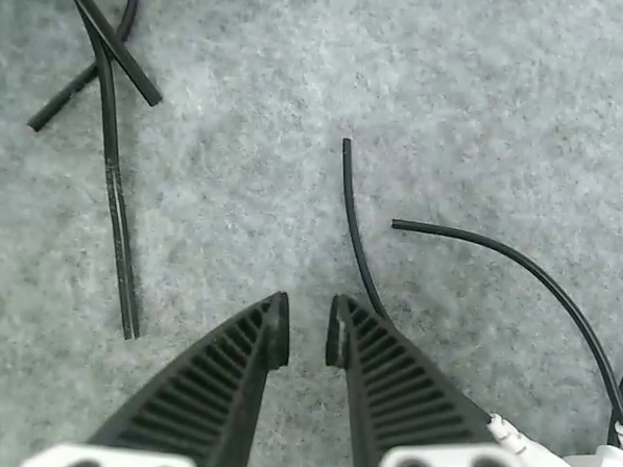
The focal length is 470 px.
<question>If you measured straight from point [20, 4] to point [20, 149] with a ruler, what would you get? Report lengths in inches.</question>
<answer>2</answer>
<question>If you measured straight from point [305, 358] to point [105, 122] with a ruler, what would you get? Report lengths in inches.</question>
<answer>4</answer>
<question>If you measured straight from point [465, 369] to point [234, 121] with a ruler, what would you get? Report lengths in inches.</question>
<answer>5</answer>
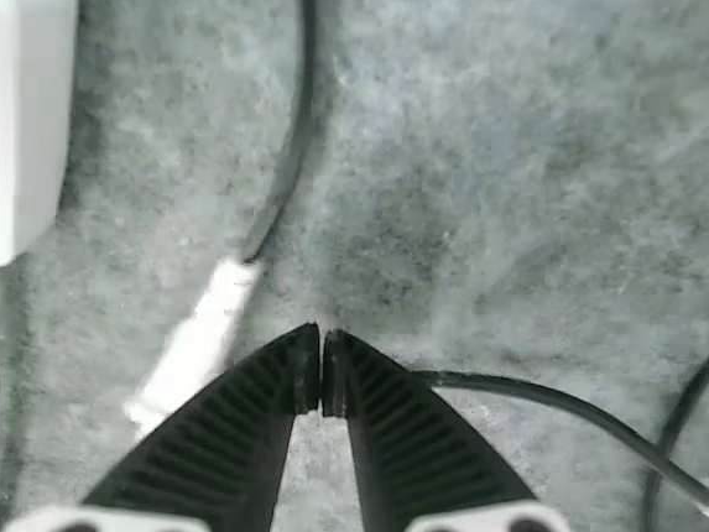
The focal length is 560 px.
<question>If you measured straight from point [569, 497] to point [595, 180] with a ruler, what would you get? Report lengths in inches.</question>
<answer>4</answer>
<question>If you measured straight from point [408, 317] to point [606, 314] with a ruler, what would you get? Report lengths in inches.</question>
<answer>2</answer>
<question>If you measured straight from point [344, 128] to point [561, 222] with a ruler, what would you get? Report lengths in inches.</question>
<answer>2</answer>
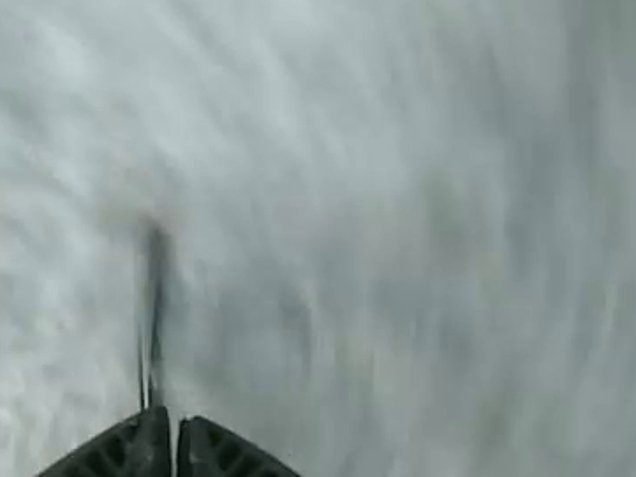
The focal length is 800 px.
<question>If you measured straight from point [610, 328] to point [236, 0] with a ruler, what would you get? Report lengths in inches.</question>
<answer>4</answer>
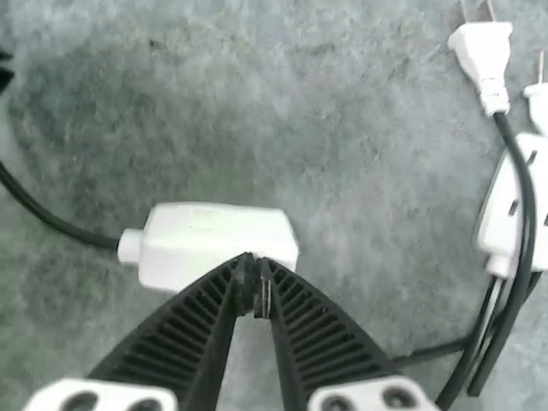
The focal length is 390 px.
<question>If you measured straight from point [268, 51] to point [325, 355] with a ruler, what would you get? Report lengths in inches.</question>
<answer>4</answer>
